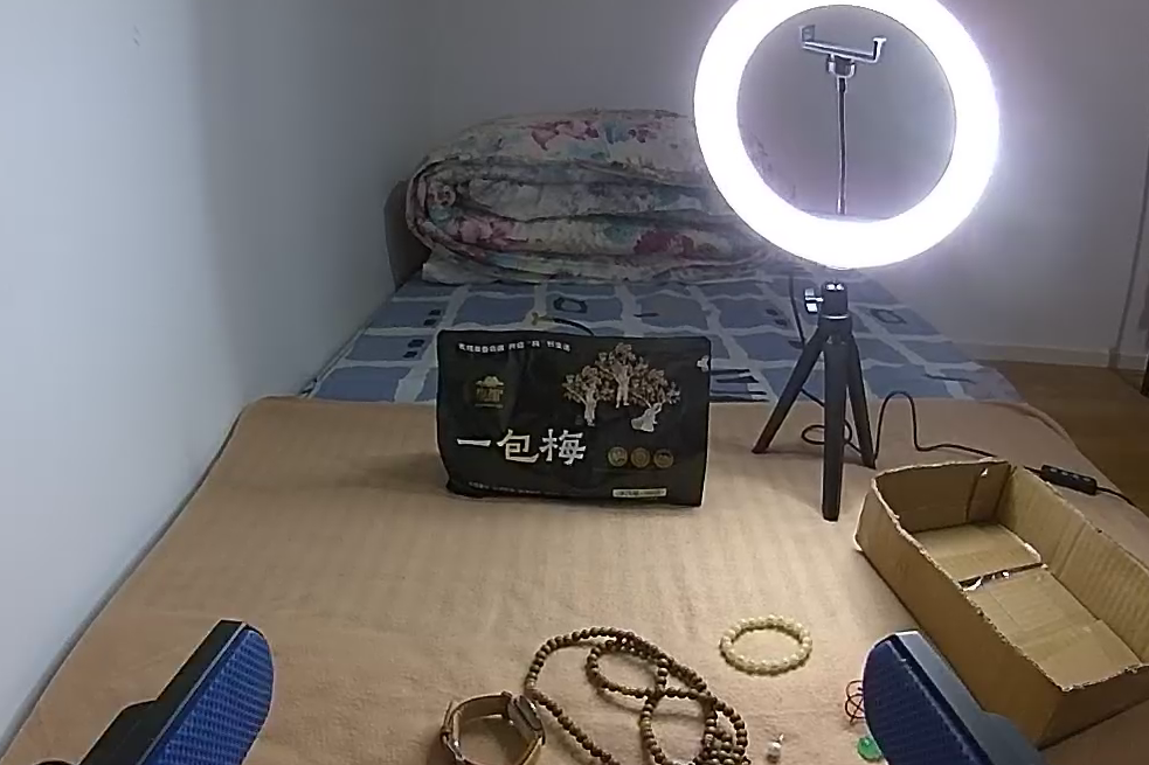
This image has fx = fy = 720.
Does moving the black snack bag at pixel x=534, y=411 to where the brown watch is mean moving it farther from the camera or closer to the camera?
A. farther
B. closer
B.
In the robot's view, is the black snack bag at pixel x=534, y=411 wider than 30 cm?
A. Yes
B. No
B.
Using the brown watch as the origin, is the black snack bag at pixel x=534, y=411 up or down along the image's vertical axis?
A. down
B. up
B.
